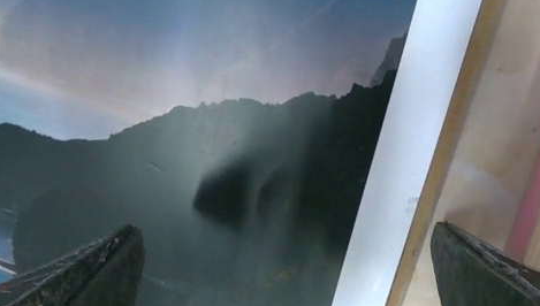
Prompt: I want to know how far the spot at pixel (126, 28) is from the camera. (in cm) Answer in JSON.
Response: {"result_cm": 16.2}

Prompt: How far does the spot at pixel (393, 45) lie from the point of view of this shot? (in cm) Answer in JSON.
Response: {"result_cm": 13.7}

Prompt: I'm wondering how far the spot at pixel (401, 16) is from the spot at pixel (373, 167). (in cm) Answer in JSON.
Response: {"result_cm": 4.4}

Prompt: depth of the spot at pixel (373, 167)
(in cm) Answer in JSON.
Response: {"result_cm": 14.8}

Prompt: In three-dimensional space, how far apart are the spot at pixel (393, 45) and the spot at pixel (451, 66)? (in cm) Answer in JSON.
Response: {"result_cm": 1.7}

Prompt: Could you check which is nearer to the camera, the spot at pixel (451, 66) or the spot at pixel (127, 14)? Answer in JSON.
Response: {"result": "spot at pixel (451, 66)"}

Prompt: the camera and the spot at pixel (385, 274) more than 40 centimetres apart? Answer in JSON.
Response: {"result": false}

